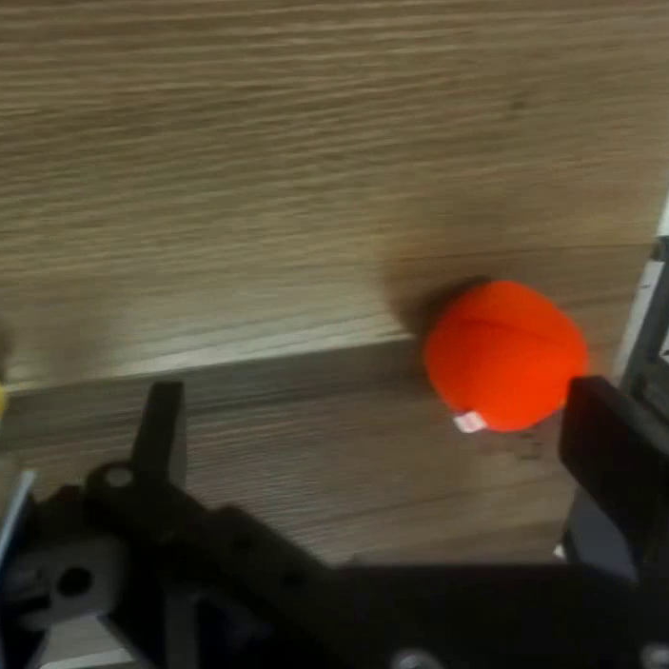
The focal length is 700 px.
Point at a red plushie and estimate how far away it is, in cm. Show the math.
Position in the image: (505, 351)
Edges: (440, 395), (567, 316)
Size in the image = sqrt((567 - 440)**2 + (395 - 316)**2) = 150 px
Physical size ~ 5.1 cm
Distance from the camera = focal length * physical size / size in the image = 700 * 5.1 / 150 = 23.8 cm
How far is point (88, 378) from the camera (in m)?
0.252
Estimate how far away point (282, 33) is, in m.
0.199
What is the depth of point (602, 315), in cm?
27.8
